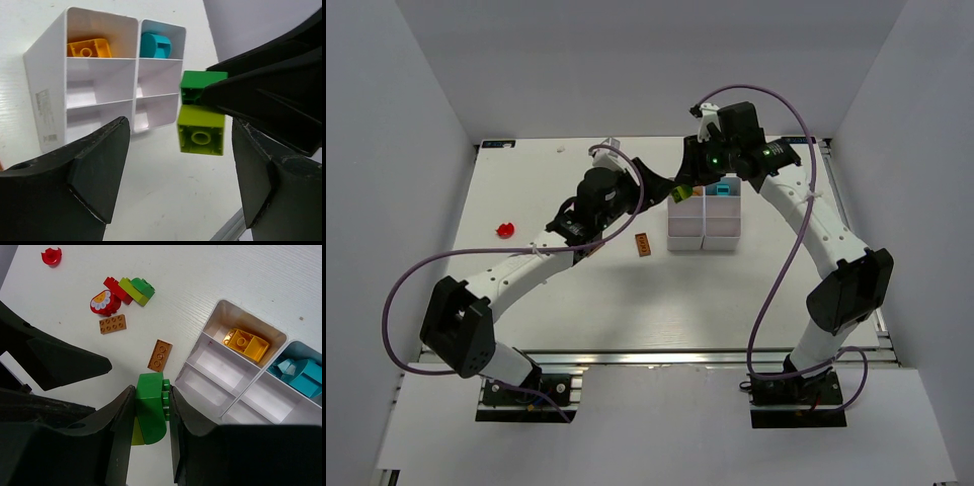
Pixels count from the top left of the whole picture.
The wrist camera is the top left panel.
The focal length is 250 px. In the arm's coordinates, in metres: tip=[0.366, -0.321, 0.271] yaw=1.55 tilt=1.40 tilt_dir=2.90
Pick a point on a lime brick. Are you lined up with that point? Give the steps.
Lime brick: at (201, 136)
Going straight down, the gripper lands at: (23, 161)
Gap right in the image ~ 0.033 m
Gap up in the image ~ 0.000 m
Image right, in the arm's axes = (cos(yaw), sin(yaw)) = (cos(1.55), sin(1.55)) = (0.021, 1.000)
Image up, in the arm's axes = (-sin(yaw), cos(yaw)) = (-1.000, 0.021)
Move = gap right * image right + gap up * image up = 0.033 * (0.021, 1.000) + 0.000 * (-1.000, 0.021) = (0.001, 0.033) m
Goal = tip + move = (0.366, -0.321) + (0.001, 0.033) = (0.367, -0.288) m
Distance to move = sqrt(0.001**2 + 0.033**2) = 0.033 m
Lined up (within 0.02 m)? 0.033 >= 0.02, so no
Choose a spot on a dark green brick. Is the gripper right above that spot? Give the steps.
Dark green brick: at (199, 82)
Going straight down, the gripper lands at: (23, 161)
Gap right in the image ~ 0.015 m
Gap up in the image ~ 0.032 m
Image right, in the arm's axes = (cos(yaw), sin(yaw)) = (cos(1.55), sin(1.55)) = (0.021, 1.000)
Image up, in the arm's axes = (-sin(yaw), cos(yaw)) = (-1.000, 0.021)
Move = gap right * image right + gap up * image up = 0.015 * (0.021, 1.000) + 0.032 * (-1.000, 0.021) = (-0.032, 0.016) m
Goal = tip + move = (0.366, -0.321) + (-0.032, 0.016) = (0.334, -0.305) m
Distance to move = sqrt((-0.032)**2 + 0.016**2) = 0.036 m
Lined up (within 0.02 m)? 0.036 >= 0.02, so no
